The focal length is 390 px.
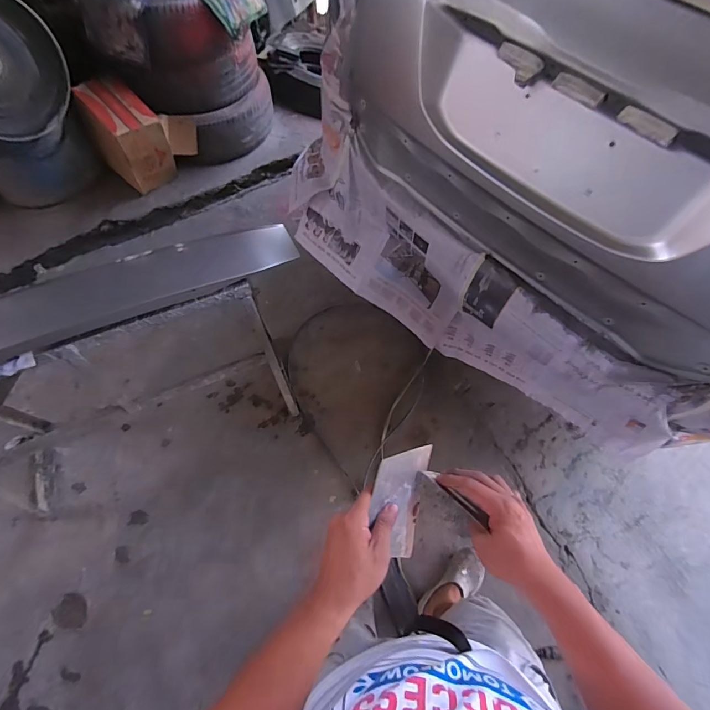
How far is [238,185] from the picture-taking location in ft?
7.639

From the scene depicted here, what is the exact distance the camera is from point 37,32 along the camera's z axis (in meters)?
1.741

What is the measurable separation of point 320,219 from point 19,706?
1.920 meters

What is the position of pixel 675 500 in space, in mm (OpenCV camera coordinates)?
(1377, 626, 1613)

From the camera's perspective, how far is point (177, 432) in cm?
157.7

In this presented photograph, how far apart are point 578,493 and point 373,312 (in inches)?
44.31

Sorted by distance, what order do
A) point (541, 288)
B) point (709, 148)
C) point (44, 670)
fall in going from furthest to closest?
point (44, 670) > point (541, 288) > point (709, 148)

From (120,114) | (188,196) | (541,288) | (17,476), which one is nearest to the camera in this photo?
(541,288)

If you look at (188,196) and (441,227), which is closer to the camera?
(441,227)

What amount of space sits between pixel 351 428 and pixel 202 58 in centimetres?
201.4

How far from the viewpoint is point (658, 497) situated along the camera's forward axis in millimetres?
1576

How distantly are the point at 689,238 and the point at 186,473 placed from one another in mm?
1652

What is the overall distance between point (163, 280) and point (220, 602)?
1.103m

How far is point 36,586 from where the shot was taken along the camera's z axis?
131.9cm

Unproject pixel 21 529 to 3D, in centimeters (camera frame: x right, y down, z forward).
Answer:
(-121.1, 63.8, 142.2)

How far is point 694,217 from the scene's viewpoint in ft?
2.450

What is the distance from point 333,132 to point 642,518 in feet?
6.194

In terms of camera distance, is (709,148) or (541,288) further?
(541,288)

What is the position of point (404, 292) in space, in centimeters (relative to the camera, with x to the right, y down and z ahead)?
(19.8, -24.4, 152.3)

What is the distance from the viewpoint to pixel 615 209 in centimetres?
83.4

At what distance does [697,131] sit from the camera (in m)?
0.686

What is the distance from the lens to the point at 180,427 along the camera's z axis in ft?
5.208

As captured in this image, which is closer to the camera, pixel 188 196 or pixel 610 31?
pixel 610 31
